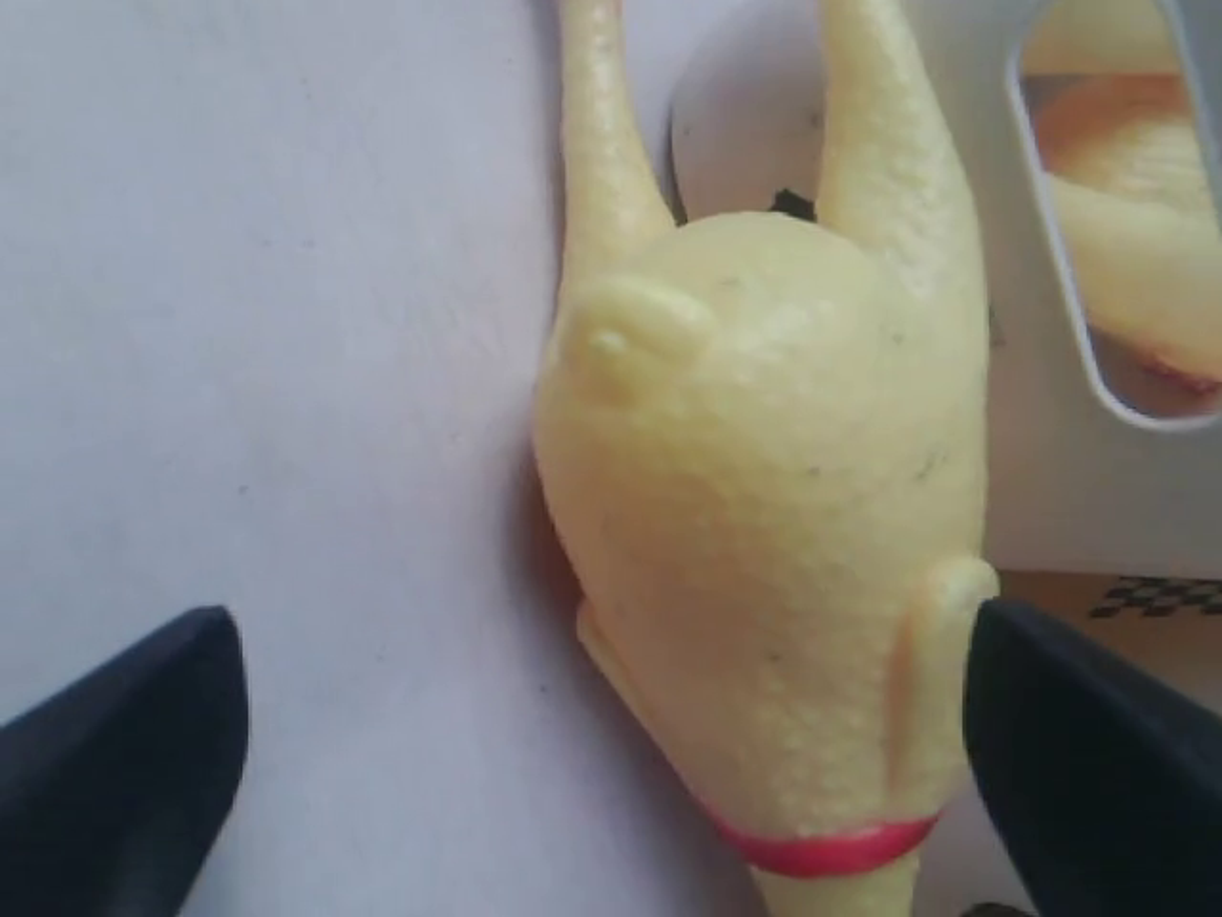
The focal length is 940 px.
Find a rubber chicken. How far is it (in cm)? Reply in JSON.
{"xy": [760, 390], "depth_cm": 14.4}
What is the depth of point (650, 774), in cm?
21.3
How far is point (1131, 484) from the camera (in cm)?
18.3
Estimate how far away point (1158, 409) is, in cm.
34.2
